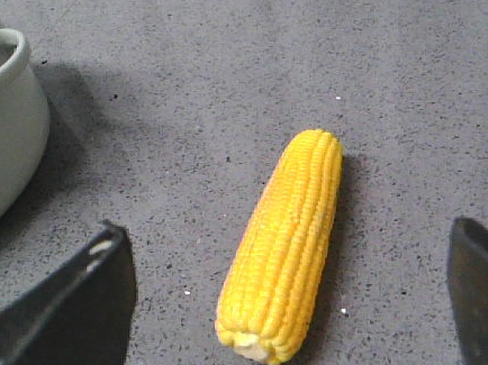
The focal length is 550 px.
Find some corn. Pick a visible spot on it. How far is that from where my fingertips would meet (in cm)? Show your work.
Where the fingertips would meet: at (289, 259), depth ~ 11.7 cm
Corn: at (265, 304), depth ~ 28.0 cm
Forward = object depth - fingertip depth = 28.0 - 11.7 = 16.3 cm
Right of the fingertips ~ -1.1 cm
Down from the fingertips ~ 6.7 cm
Distance = sqrt(forward**2 + right**2 + down**2) = sqrt(16.3**2 + (-1.1)**2 + 6.7**2) = 17.7 cm
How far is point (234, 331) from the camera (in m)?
0.288
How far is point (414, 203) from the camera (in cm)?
37.2
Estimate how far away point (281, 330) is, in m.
0.278
